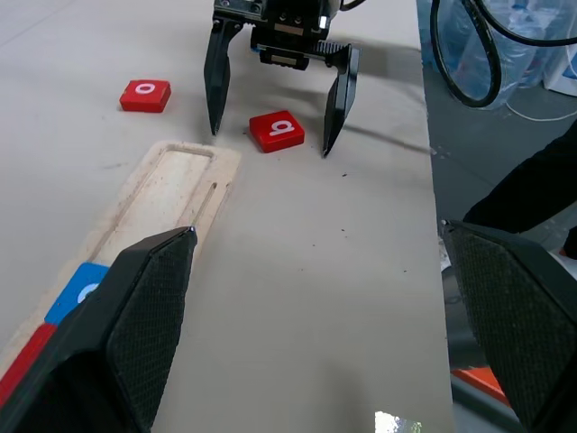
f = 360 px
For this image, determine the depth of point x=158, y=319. I'd estimate 7.4 cm.
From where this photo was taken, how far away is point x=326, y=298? Looks like 16.9 cm.
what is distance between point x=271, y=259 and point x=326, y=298 Estimated: 3.4 cm.
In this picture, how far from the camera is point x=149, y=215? It's about 19.5 cm away.
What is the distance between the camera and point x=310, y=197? Roughly 21.3 cm.
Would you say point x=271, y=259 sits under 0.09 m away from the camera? No.
